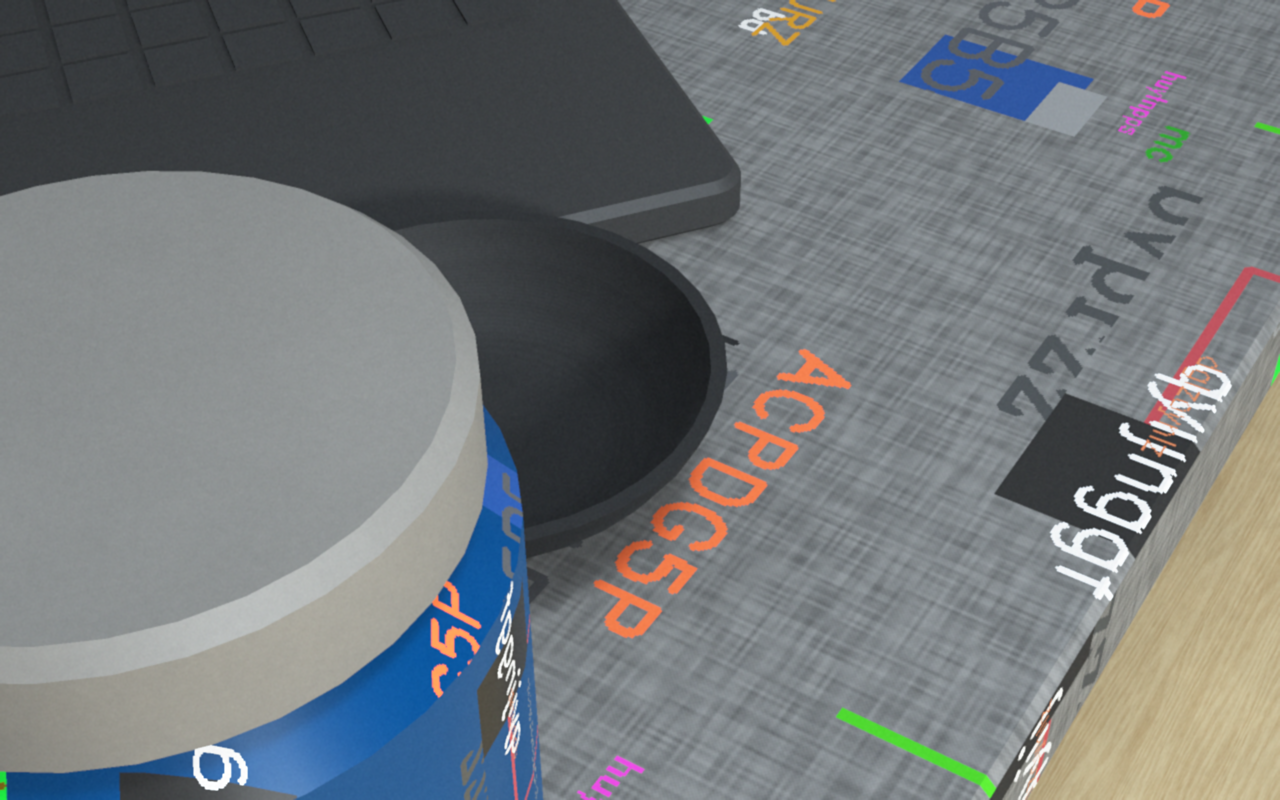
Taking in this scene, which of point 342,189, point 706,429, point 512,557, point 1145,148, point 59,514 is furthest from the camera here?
point 1145,148

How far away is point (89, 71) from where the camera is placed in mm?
448

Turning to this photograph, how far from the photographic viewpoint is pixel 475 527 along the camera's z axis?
0.178 metres

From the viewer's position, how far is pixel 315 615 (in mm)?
153

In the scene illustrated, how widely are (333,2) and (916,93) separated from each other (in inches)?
5.72

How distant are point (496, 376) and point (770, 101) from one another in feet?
0.399

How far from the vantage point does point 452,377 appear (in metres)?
0.169

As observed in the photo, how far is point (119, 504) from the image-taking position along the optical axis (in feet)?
0.517

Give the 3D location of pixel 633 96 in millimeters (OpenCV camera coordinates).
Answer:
(-2, -70, 440)

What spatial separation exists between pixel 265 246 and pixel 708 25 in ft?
1.041

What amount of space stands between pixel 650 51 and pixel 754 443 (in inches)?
5.00

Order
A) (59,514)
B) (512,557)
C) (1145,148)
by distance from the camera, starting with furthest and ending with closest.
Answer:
(1145,148)
(512,557)
(59,514)

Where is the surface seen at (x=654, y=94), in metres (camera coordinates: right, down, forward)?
(0.003, -0.071, 0.440)

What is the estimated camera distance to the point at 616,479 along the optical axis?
1.159ft

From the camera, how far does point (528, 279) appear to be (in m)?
0.386

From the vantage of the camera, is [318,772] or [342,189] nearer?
[318,772]

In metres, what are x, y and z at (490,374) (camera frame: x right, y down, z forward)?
(-0.030, -0.005, 0.379)

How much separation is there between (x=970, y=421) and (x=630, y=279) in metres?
0.072

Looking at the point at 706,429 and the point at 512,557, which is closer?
the point at 512,557

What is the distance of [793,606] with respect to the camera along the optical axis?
0.337 meters

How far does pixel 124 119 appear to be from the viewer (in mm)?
435

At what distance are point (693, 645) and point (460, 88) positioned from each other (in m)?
0.169
